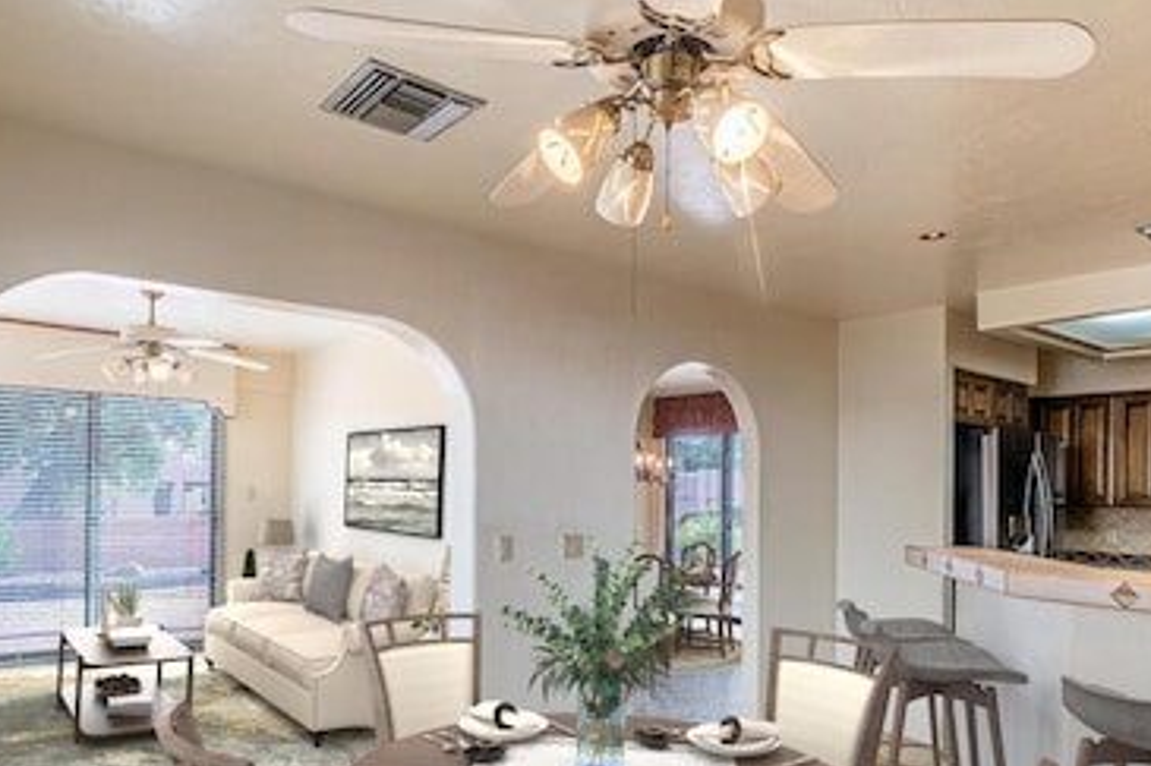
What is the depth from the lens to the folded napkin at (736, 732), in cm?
226.4
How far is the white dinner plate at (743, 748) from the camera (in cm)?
217.5
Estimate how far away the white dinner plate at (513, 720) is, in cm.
225.6
